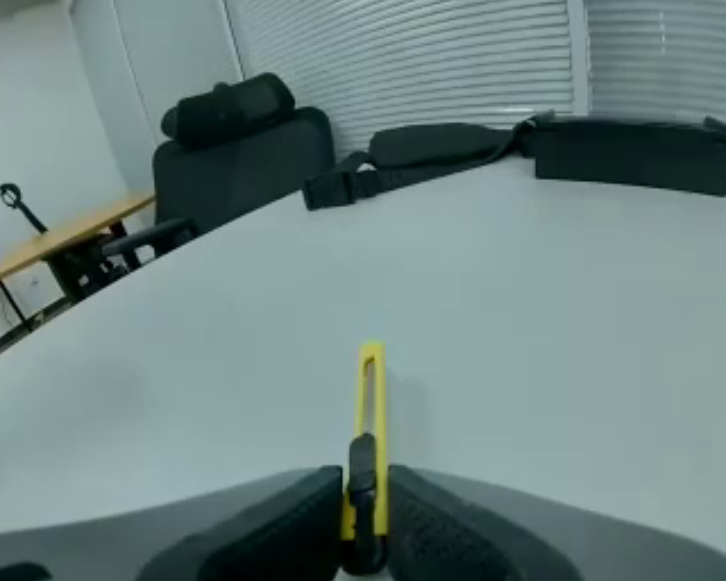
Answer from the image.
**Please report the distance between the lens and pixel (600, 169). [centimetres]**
35.7 cm.

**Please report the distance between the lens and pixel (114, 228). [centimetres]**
134.0 cm.

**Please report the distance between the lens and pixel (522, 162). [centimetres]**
50.5 cm.

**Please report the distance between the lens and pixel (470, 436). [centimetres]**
13.2 cm.

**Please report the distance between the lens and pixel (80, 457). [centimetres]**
15.5 cm.

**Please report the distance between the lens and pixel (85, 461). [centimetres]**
15.1 cm.

